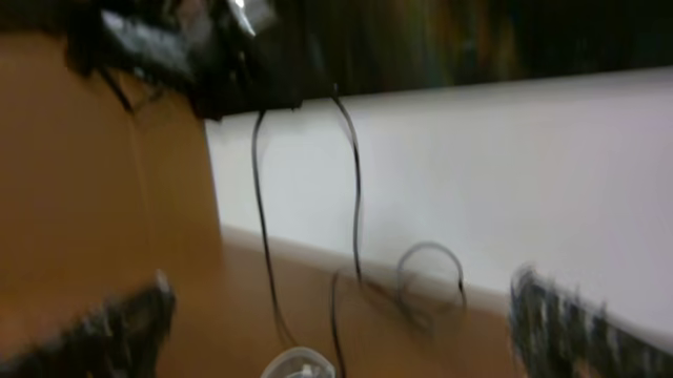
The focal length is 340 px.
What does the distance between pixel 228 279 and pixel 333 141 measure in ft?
1.294

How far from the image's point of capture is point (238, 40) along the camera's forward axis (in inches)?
11.47

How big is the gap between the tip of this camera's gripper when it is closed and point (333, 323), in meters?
0.522

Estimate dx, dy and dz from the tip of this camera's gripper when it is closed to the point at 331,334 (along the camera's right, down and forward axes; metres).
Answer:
(-0.002, 0.204, 0.456)

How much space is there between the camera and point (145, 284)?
77.7 cm

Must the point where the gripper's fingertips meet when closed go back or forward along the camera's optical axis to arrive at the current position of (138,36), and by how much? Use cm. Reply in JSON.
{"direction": "forward", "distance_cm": 19.3}

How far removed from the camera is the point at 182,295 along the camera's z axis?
0.711 metres

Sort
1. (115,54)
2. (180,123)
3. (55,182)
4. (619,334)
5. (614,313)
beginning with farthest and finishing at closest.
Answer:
(180,123), (55,182), (614,313), (115,54), (619,334)

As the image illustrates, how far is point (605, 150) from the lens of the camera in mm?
498

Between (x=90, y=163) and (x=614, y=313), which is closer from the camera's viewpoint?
(x=614, y=313)

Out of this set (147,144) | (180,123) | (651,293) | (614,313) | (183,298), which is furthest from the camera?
(180,123)

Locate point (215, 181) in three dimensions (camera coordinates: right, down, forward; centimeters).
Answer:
(-39.2, -2.1, 113.1)

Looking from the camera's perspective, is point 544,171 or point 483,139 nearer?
point 544,171

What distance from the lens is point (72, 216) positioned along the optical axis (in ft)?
2.706

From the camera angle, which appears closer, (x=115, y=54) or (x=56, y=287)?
(x=115, y=54)

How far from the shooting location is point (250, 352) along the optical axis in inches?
20.69

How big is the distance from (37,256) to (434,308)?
882 mm

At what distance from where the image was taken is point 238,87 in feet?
0.956

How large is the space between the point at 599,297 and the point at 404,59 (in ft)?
1.762

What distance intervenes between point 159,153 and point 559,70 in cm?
97.0

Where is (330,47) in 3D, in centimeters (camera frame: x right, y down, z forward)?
(-0.6, -32.2, 78.4)

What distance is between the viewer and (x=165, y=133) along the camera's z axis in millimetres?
991

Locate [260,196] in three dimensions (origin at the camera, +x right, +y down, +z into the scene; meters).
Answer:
(-0.215, 0.028, 1.007)

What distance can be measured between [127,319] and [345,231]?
767 millimetres

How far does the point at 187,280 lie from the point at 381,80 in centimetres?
61.8

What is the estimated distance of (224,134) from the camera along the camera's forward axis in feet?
3.439

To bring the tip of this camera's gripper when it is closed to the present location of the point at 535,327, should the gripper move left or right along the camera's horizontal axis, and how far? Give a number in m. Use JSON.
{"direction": "right", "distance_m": 0.048}
